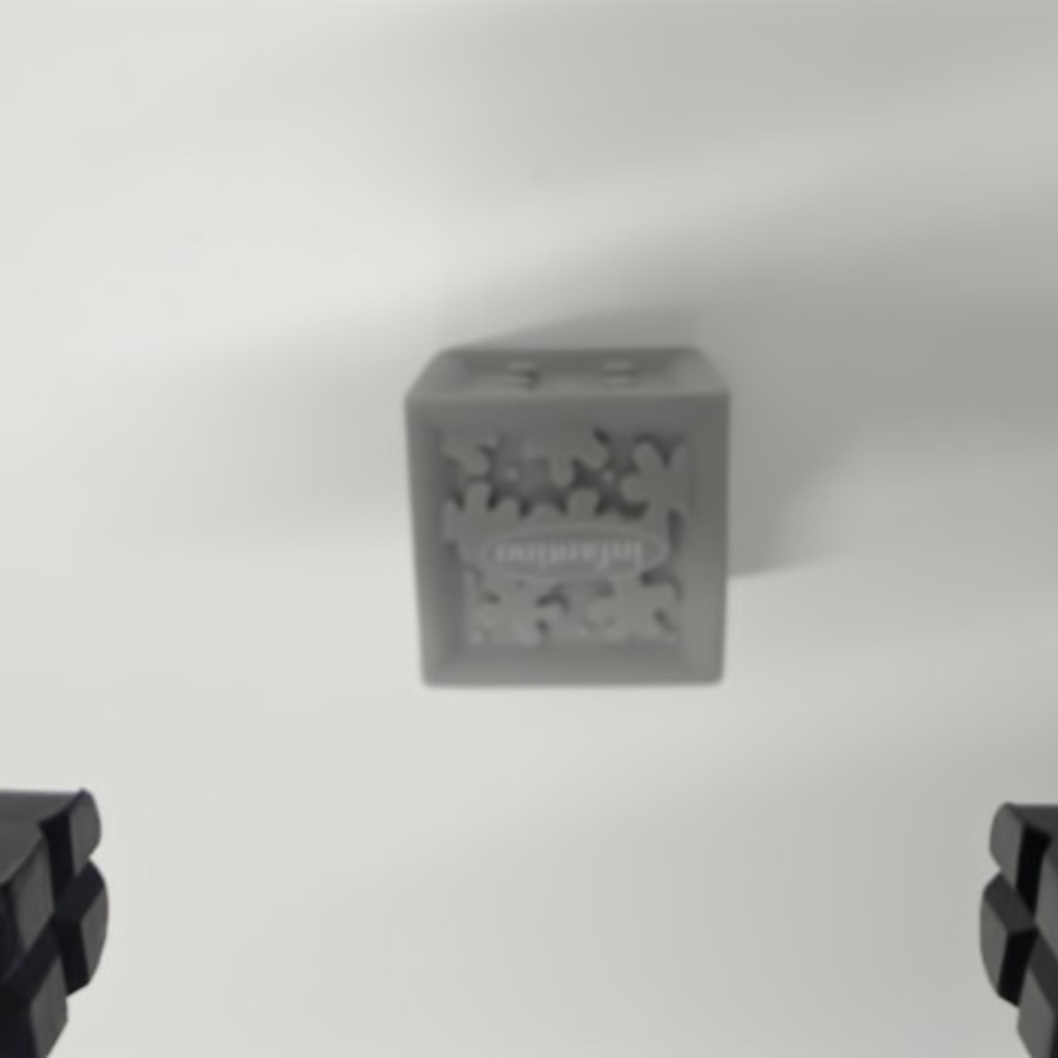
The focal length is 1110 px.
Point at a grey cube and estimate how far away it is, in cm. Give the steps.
Position in the image: (571, 474)
Endpoints: (413, 515), (726, 515)
Size in pixels = 726 - 413 = 313 px
True size: about 5.4 cm
Distance from the camera = focal length * true size / size in pixels = 1110 * 5.4 / 313 = 19.2 cm
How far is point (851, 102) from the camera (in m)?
0.221
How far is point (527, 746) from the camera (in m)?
0.265
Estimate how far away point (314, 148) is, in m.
0.225
